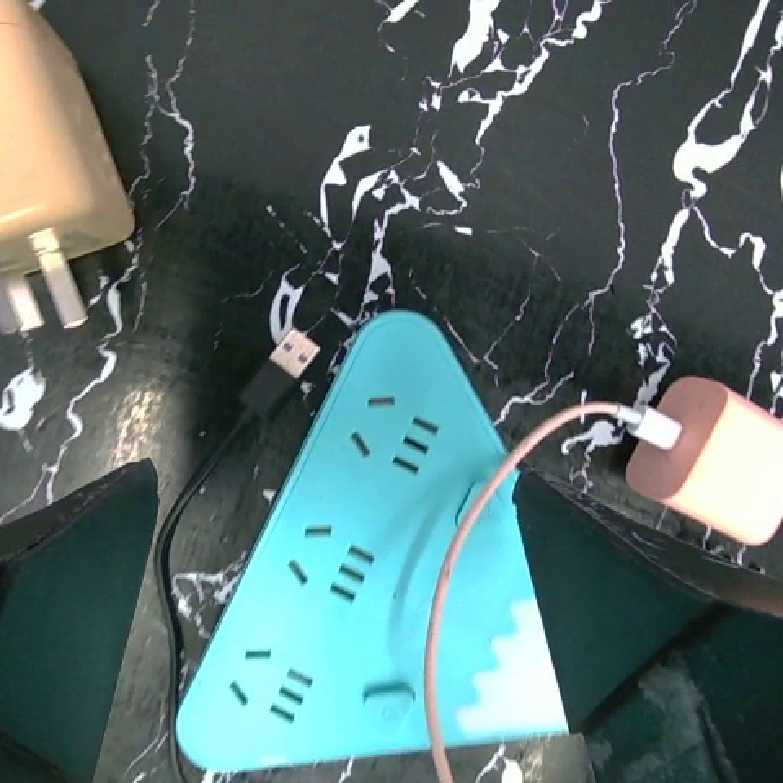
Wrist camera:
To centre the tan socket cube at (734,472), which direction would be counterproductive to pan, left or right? left
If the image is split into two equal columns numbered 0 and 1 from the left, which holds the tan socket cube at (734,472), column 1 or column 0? column 1
